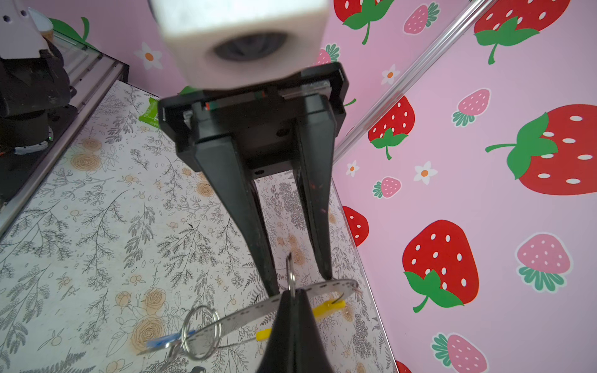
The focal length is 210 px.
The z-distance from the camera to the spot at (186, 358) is 12.0 inches.
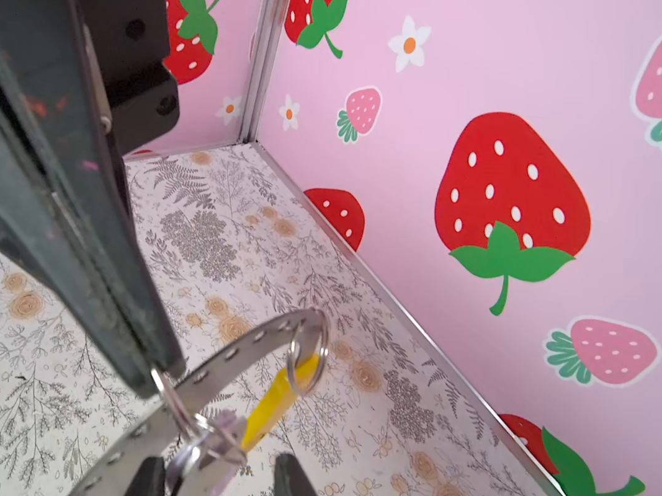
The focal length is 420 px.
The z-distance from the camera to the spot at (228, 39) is 29.4 inches.
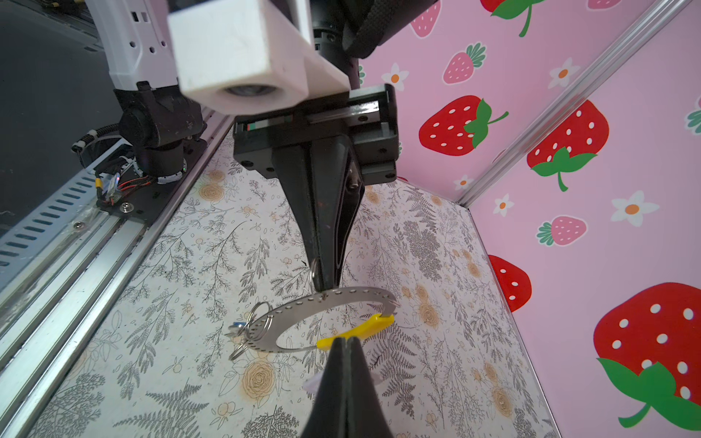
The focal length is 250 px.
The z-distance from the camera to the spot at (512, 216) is 26.8 inches.
